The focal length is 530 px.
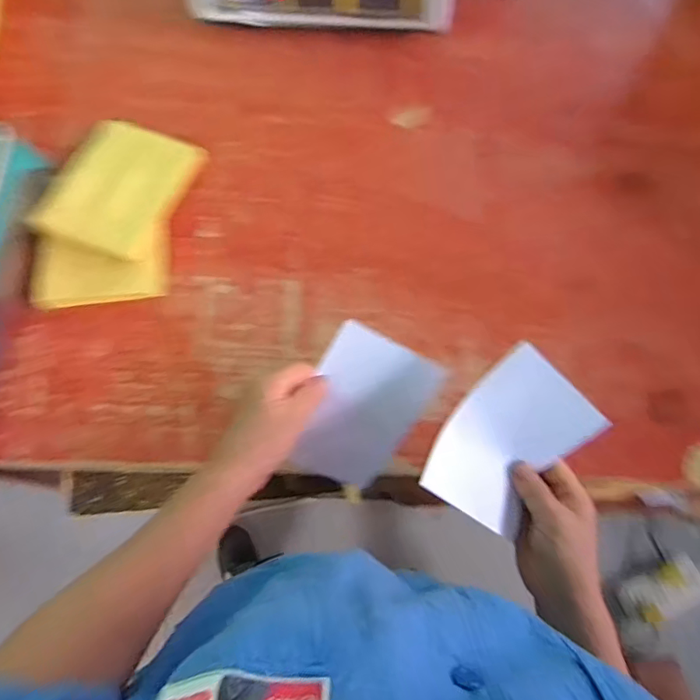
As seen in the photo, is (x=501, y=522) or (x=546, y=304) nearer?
(x=501, y=522)

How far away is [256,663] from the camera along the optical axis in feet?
0.805

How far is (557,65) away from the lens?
671 mm

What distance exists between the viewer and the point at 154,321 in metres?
0.580

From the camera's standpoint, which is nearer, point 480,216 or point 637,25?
point 480,216

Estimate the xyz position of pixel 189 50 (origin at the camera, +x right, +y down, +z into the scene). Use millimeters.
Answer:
(-211, -395, 704)

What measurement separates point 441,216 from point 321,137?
0.182 metres

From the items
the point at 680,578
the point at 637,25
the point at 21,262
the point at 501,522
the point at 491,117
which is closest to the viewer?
the point at 501,522

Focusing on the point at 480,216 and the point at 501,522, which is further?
the point at 480,216

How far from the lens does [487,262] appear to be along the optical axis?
23.98 inches

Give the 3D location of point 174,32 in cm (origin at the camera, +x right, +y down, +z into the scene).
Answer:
(-23.6, -42.6, 71.6)

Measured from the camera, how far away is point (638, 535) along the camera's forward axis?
1.358 meters

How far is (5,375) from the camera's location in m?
0.548

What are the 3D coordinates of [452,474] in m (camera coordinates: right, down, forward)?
(0.086, 0.104, 0.447)

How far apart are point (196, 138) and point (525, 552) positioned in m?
0.591

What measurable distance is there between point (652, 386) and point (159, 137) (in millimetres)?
609

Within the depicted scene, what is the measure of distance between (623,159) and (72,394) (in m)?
0.695

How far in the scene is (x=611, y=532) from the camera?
1372mm

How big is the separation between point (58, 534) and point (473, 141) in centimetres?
126.6

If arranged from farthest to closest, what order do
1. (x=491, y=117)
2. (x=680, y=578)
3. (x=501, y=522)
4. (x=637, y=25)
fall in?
1. (x=680, y=578)
2. (x=637, y=25)
3. (x=491, y=117)
4. (x=501, y=522)

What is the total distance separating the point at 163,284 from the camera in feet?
1.937

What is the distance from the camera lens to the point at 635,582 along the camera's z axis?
4.465 ft

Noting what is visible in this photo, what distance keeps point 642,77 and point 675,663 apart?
1.194m
